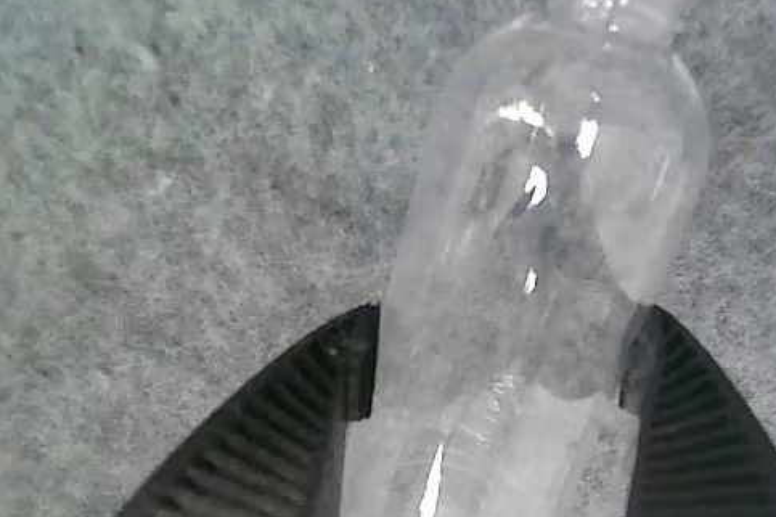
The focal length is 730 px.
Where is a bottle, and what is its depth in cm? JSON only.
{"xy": [566, 156], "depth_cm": 12.2}
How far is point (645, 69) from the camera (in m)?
0.12
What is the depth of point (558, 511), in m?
0.16
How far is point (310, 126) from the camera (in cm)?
12.8
